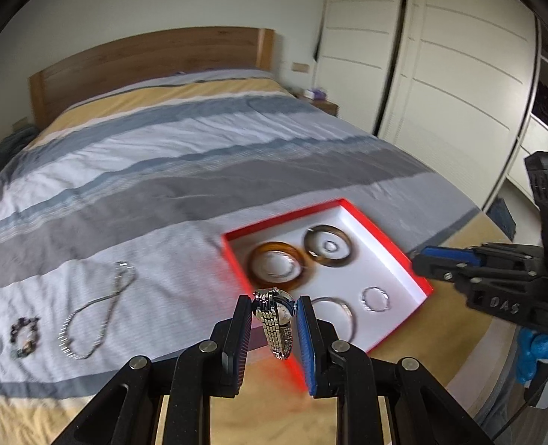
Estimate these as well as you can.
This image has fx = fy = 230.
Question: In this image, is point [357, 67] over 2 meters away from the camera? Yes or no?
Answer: No

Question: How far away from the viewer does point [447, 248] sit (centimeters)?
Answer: 15.9 centimeters

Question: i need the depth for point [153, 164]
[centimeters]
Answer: 45.9 centimeters

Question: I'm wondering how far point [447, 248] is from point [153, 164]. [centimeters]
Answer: 53.9 centimeters

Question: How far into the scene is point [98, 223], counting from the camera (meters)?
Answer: 0.309 meters

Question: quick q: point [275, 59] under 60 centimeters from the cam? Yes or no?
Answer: No

